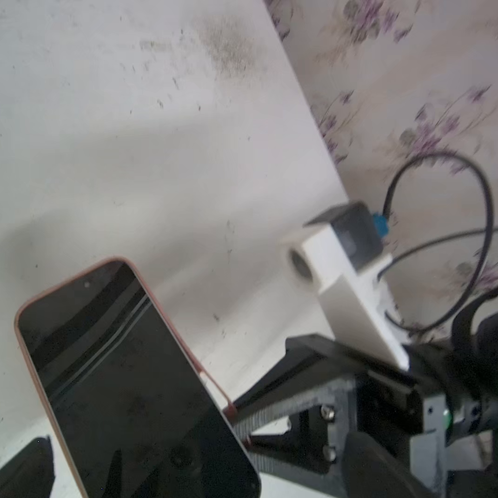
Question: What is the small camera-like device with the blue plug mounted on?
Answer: A white bracket on the black gripper

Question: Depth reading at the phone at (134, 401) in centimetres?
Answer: 15.8

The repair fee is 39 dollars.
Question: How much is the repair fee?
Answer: The repair fee is 39 dollars.

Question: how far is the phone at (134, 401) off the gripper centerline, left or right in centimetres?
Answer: left 3.3

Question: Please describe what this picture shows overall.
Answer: A phone with a dark screen and a pinkish edge is over a white surface marked with small specks and smudges. Black gripper parts and a small boxy device with a cable are at the right and bottom. A pale floral-patterned surface fills the upper right.

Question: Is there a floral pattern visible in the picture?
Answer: Yes, there are purplish flowers on the pale surface at the upper right.

